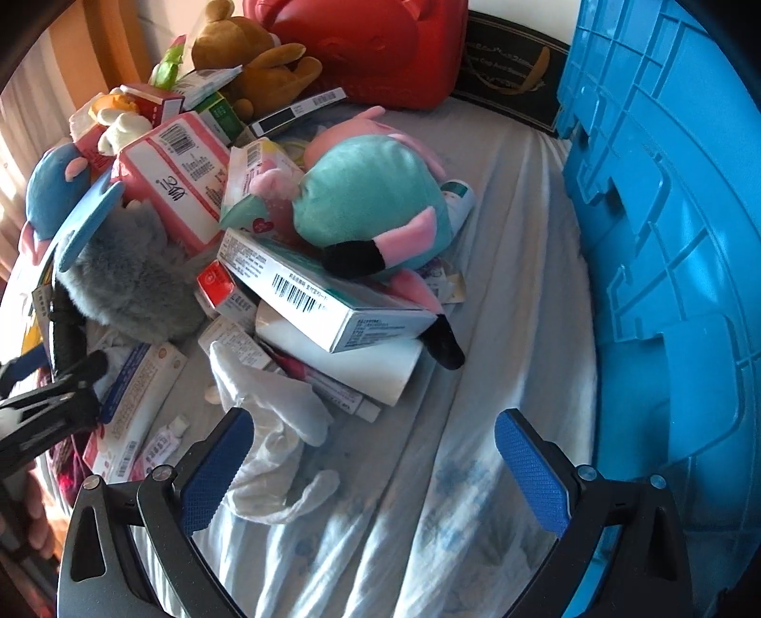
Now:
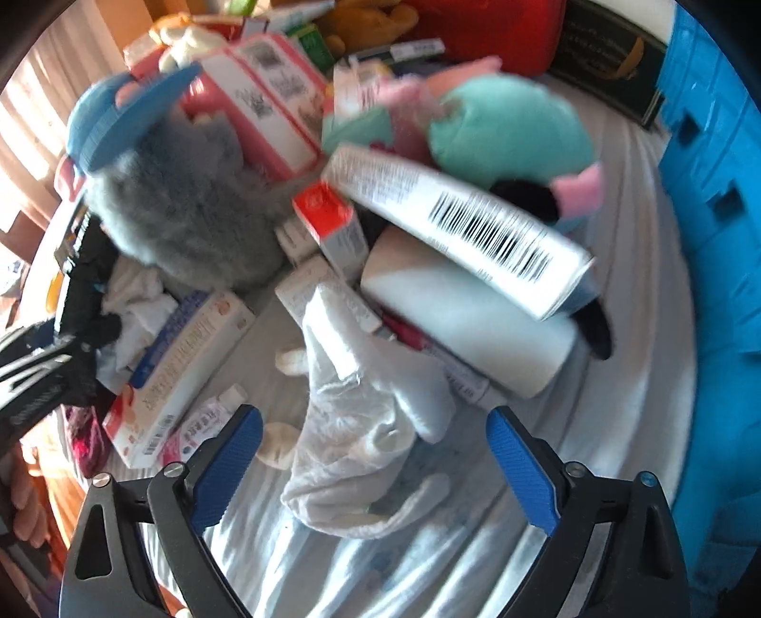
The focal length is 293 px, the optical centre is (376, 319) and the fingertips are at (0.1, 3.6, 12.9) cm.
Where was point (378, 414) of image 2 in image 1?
[272, 425]
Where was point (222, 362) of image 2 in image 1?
[166, 397]
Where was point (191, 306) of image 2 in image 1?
[139, 355]
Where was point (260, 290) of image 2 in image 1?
[191, 338]
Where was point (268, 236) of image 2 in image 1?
[189, 300]
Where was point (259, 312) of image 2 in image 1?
[190, 355]
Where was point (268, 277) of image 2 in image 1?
[195, 328]
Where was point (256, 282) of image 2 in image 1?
[185, 333]
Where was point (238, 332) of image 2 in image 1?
[175, 372]
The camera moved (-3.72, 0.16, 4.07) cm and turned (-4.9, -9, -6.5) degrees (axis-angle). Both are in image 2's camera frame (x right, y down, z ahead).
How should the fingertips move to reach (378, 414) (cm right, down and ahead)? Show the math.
In image 1: (272, 425)
Lens distortion: too large to triangulate
Depth by eye ≈ 10.2 cm
Right of the camera = (x − centre x) × depth / focal length = (378 − 376) × 10.2 / 293 = 0.1 cm
Down from the camera = (y − centre y) × depth / focal length = (414 − 319) × 10.2 / 293 = 3.3 cm
From the fingertips = (right, down, depth) − fingertips = (0.1, 3.3, 10.2) − (0.1, 3.6, 12.9) = (0.0, -0.3, -2.7) cm
Would closing now pinch that exact spot? maybe
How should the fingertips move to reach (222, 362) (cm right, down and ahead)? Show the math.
In image 1: (166, 397)
Lens distortion: too large to triangulate
Depth by eye ≈ 13.7 cm
Right of the camera ≈ -8.0 cm
Down from the camera ≈ 2.3 cm
From the fingertips = (right, down, depth) − fingertips = (-8.0, 2.3, 13.7) − (0.1, 3.6, 12.9) = (-8.1, -1.3, 0.8) cm
Would closing now pinch that exact spot? no
